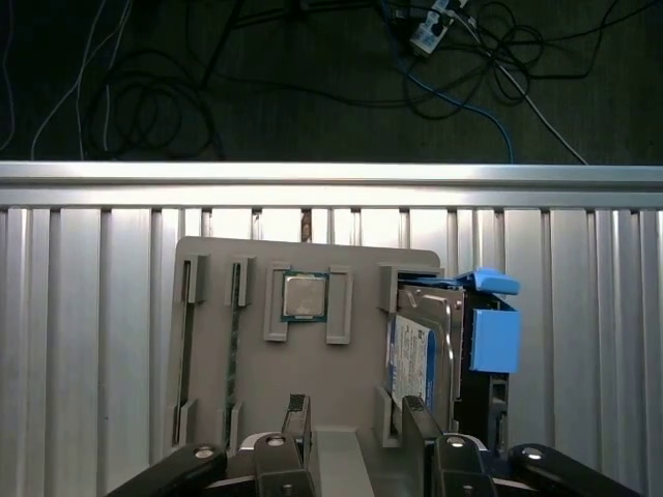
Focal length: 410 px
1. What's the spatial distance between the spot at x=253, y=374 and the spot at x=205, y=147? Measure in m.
I get 0.969 m.
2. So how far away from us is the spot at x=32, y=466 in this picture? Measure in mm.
Approximately 311 mm.
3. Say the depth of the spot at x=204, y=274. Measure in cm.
Looks like 31.2 cm.
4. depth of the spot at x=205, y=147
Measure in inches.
Looks like 45.2 in.
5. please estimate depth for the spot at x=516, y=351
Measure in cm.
It's about 17.2 cm away.
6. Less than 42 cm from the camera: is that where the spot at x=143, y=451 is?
yes
